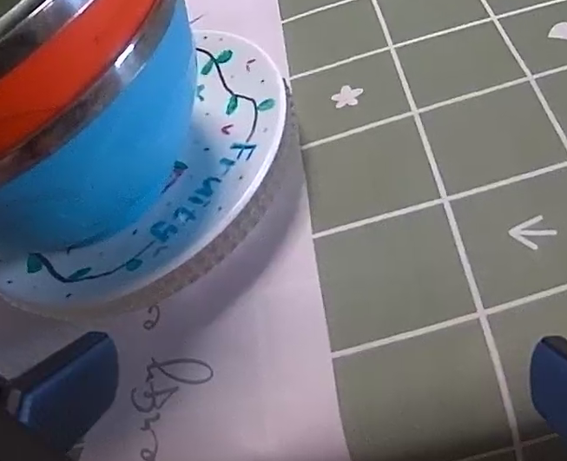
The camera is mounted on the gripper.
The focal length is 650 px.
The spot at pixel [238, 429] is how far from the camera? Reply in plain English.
Depth: 197 millimetres.
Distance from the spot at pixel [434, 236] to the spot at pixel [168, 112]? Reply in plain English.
It comes to 96 millimetres.
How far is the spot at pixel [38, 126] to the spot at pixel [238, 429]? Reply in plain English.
Somewhere around 108 millimetres.
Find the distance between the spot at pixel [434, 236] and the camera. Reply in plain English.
About 215 millimetres.
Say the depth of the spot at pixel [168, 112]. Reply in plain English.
Maybe 200 millimetres.
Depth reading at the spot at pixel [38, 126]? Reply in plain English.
About 164 millimetres from the camera.
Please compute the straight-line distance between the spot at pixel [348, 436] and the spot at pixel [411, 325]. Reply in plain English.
About 40 millimetres.
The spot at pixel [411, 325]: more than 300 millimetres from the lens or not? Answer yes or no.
no
